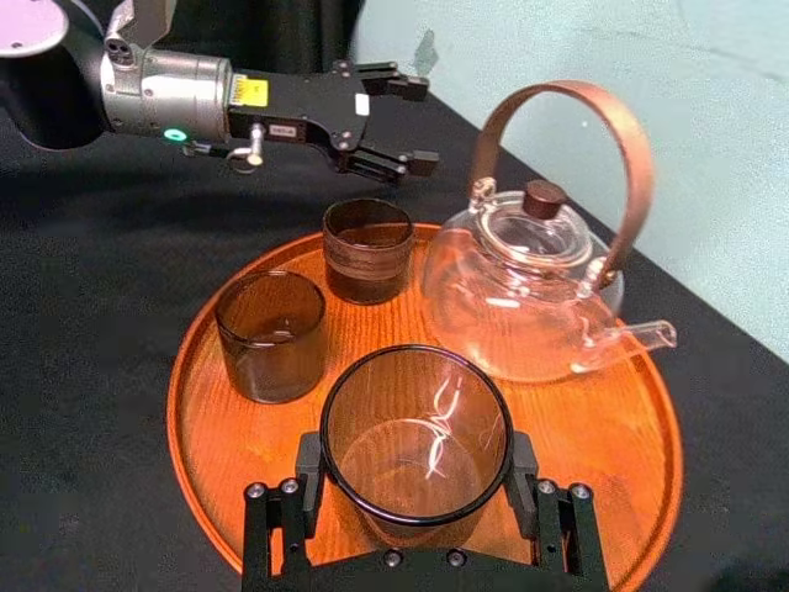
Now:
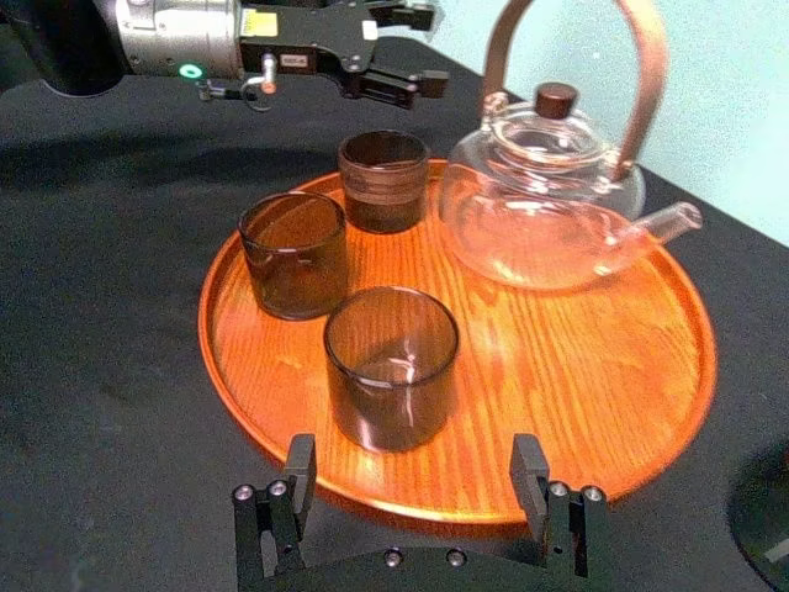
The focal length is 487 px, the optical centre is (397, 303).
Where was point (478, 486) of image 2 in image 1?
out of view
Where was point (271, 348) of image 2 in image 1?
[242, 435]
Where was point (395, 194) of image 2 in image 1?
[377, 271]
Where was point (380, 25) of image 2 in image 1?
[372, 95]
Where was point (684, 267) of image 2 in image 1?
[657, 357]
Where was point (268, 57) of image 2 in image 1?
[256, 127]
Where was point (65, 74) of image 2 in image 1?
[42, 133]
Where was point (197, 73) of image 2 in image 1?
[182, 137]
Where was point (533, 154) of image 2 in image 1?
[516, 254]
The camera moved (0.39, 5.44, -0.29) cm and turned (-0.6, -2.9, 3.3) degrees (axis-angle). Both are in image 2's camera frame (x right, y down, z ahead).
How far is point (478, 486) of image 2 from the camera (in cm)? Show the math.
Same point in image 1: out of view, so can't triangulate
Estimated depth: about 23.9 cm
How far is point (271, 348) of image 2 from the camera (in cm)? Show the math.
Same point in image 1: (242, 435)
Lens distortion: small
With the camera's turn undone = (242, 435) rotated by (0.6, 2.9, -3.3) degrees = (277, 436)
Disparity in y = 436 - 348 = 88 px
Pixels from centre = 436 - 303 = 133 px
Depth = (focal length * move down - pixels from centre * move ahead) / disparity = (487 * 5.44 - 133 * (-0.29)) / 88 = (2649.28 - (-38.57)) / 88 = 2687.85 / 88 = 30.5 cm
